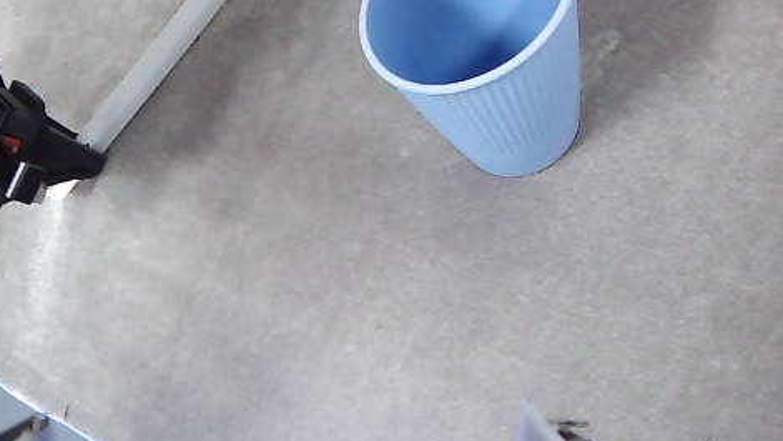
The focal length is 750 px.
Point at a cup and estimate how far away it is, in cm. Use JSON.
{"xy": [514, 117], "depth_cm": 29.4}
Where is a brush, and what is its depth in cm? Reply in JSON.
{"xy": [157, 59], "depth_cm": 50.6}
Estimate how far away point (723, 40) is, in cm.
33.6
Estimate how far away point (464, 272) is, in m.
0.37
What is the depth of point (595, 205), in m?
0.34
